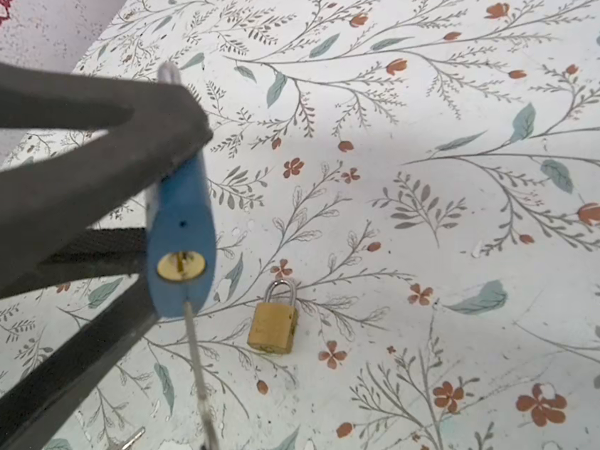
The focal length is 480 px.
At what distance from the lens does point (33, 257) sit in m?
0.07

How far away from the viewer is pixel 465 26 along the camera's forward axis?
0.37m

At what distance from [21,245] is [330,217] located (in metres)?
0.25

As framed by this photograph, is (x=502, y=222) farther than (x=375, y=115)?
No

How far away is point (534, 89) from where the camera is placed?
31.4cm

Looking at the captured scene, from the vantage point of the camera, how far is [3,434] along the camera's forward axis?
88 mm

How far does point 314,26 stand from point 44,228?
1.338ft

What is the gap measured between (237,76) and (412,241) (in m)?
0.24

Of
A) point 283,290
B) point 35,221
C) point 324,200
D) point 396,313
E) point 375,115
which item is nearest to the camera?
point 35,221

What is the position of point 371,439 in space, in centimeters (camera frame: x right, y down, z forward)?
(3.1, 9.4, 23.5)

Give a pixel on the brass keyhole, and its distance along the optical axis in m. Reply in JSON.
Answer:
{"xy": [179, 265], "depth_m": 0.102}

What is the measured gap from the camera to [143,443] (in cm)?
27.0

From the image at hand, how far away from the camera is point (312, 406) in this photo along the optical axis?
0.827 feet

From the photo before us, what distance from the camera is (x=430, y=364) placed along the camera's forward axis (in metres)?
0.25

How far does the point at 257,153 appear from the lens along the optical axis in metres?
0.37

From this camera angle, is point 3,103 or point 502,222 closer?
point 3,103

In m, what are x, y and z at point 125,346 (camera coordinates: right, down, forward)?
(-0.042, 0.027, 0.109)

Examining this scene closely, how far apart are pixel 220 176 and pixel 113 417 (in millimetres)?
179
